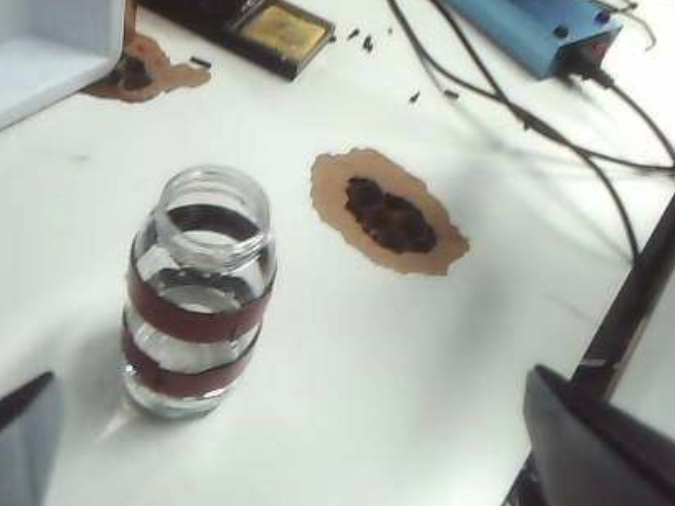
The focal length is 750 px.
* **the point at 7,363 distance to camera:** 35.9 centimeters
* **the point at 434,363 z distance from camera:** 42.3 centimeters
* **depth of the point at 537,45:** 61.9 centimeters
